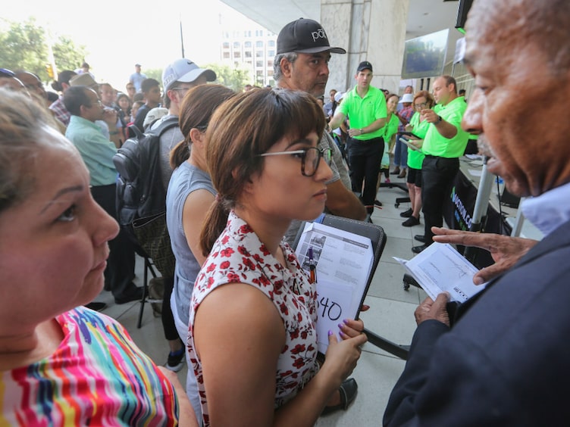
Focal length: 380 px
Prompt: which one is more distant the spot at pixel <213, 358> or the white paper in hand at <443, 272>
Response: The white paper in hand at <443, 272>

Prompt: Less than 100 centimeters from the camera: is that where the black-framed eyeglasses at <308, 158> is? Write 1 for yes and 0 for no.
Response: 1

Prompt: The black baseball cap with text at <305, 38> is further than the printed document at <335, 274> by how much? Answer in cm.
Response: 38.7 centimeters

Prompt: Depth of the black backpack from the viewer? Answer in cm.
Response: 122.7 centimeters

